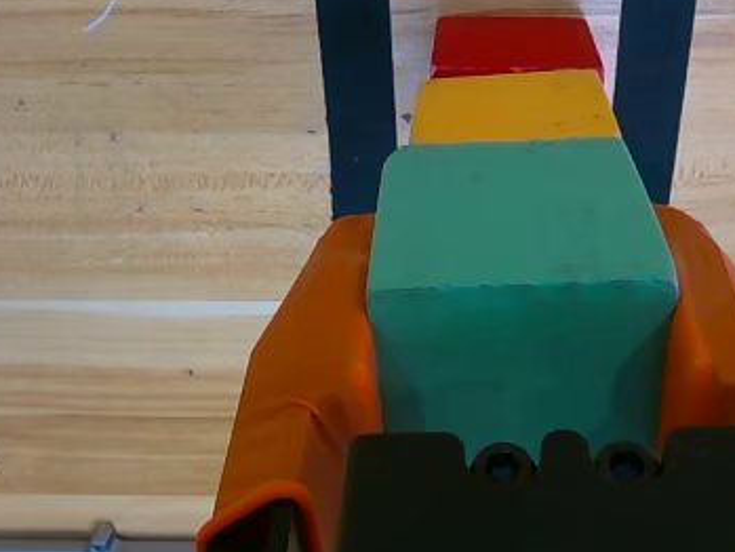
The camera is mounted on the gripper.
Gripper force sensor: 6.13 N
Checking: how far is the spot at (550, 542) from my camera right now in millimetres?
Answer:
About 70 mm.
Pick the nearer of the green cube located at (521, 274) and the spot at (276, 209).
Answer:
The green cube located at (521, 274) is nearer the lens.
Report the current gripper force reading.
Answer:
6.13 N
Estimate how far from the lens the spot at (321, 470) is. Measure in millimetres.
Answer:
Around 98 mm.
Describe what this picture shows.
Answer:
A gripper with orange fingers holds a green block above a light wooden surface, with a yellow block and a red block just beyond it.
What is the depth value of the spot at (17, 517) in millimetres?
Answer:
350 mm or so.
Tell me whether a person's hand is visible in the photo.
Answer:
No, there is no person's hand in view.
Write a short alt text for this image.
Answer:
Close-up of an orange-fingered gripper holding a green block, with yellow and red blocks behind it.
